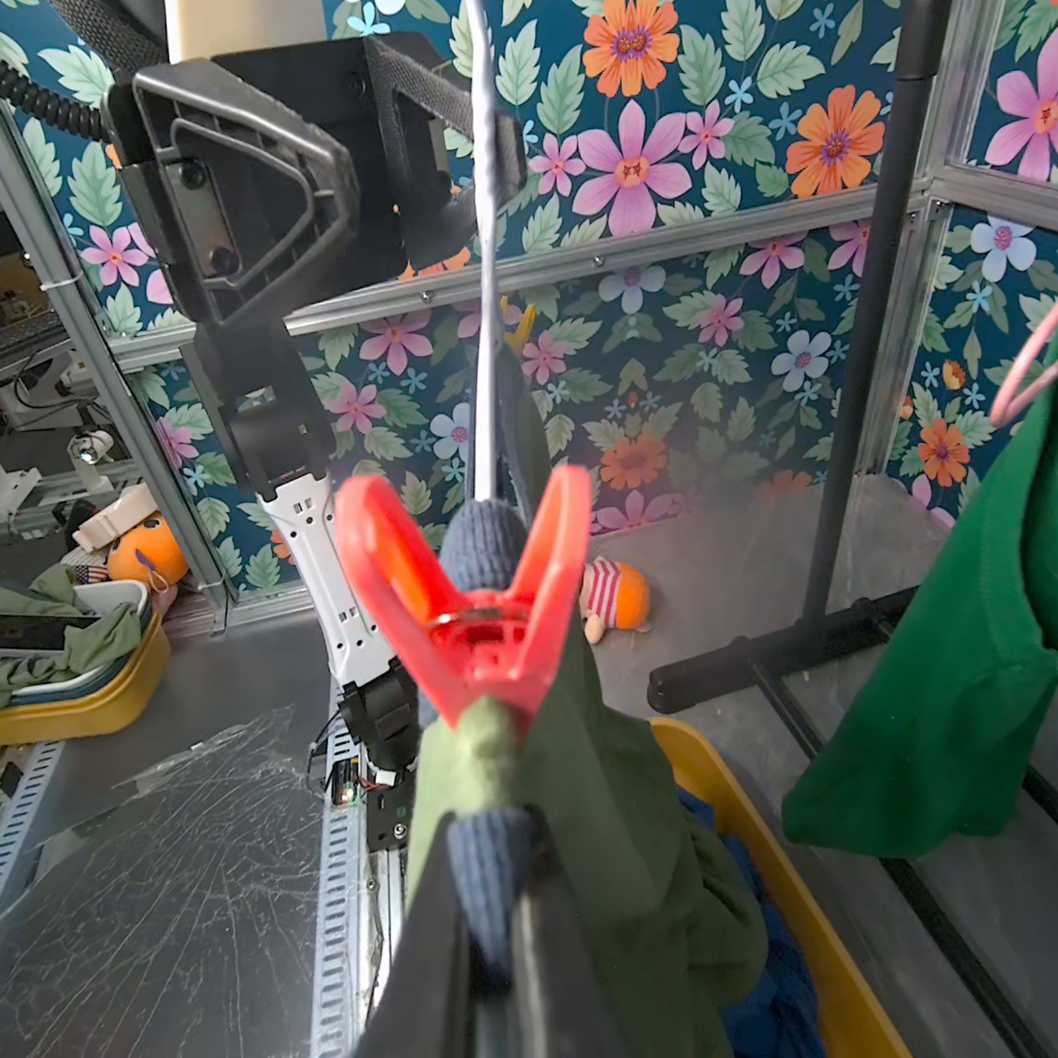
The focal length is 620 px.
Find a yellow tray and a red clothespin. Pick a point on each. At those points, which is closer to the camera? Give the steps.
Yellow tray: pixel (98, 715), depth ≈ 76.0 cm
Red clothespin: pixel (435, 626), depth ≈ 8.8 cm
Compare the depths: 8.8 < 76.0
Closer to the camera: red clothespin
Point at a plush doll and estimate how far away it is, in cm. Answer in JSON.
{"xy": [613, 591], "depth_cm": 76.4}
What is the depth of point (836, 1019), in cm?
44.2
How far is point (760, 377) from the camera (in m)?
0.902
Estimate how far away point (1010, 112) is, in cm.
66.8
